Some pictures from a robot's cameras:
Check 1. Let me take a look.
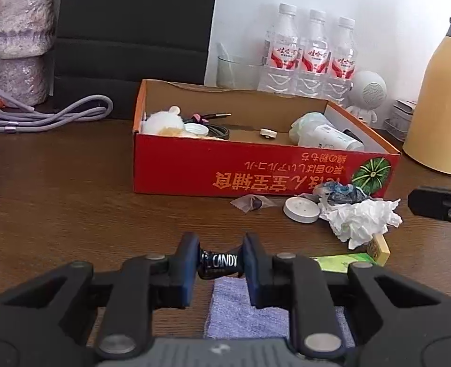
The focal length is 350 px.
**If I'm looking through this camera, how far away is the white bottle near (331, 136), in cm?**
44.5

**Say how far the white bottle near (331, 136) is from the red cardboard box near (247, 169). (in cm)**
14.2

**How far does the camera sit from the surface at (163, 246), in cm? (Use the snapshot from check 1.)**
30.6

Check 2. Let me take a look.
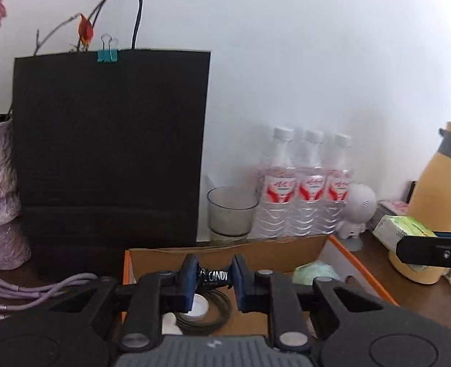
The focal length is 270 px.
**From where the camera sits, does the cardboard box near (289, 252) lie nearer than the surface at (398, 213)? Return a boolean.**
True

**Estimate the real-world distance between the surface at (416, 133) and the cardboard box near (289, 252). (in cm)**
45.9

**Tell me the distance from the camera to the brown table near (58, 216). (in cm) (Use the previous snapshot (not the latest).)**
31.1

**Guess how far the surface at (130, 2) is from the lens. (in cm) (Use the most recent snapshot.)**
31.8

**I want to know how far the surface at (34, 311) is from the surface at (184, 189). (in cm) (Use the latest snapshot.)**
27.9

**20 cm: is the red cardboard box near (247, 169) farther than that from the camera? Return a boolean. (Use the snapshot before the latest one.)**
True

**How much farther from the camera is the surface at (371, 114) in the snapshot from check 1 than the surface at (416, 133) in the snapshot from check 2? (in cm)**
15.0

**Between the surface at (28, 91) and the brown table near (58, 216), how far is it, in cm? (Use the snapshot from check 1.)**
34.1

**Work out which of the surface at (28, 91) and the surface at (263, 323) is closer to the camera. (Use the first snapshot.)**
surface at (263, 323)

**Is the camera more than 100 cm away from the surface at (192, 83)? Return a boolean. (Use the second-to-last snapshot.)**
False

